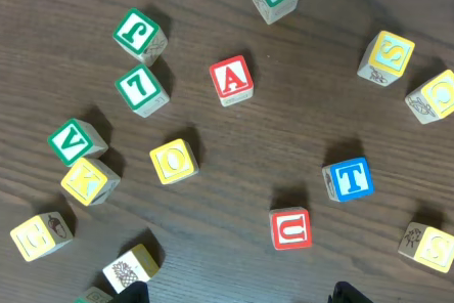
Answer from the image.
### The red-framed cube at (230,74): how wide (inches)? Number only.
1.2

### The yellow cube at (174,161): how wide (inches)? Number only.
1.3

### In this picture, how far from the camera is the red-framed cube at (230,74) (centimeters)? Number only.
27.0

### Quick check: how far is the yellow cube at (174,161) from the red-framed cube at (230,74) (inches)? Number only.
3.3

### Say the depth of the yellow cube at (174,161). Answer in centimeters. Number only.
27.3

